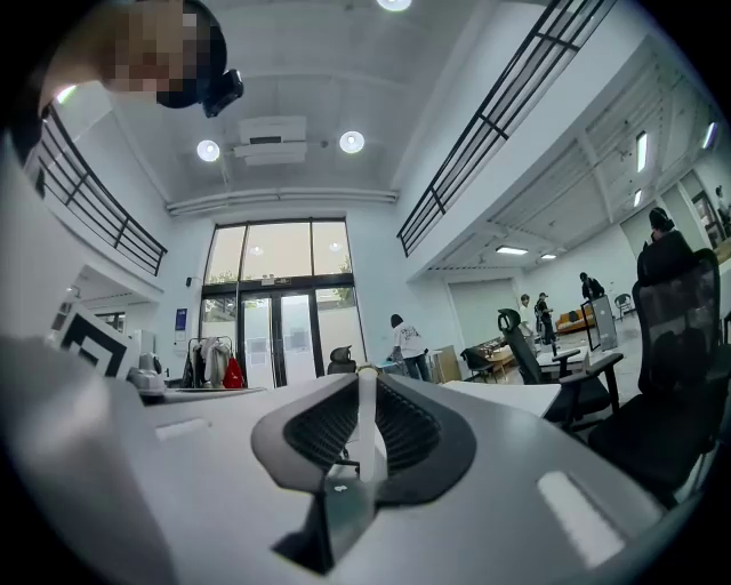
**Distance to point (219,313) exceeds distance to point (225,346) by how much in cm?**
54

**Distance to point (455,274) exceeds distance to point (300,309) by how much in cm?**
82

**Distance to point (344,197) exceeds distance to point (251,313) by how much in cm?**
81

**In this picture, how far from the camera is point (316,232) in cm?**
420

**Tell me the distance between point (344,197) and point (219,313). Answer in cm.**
399

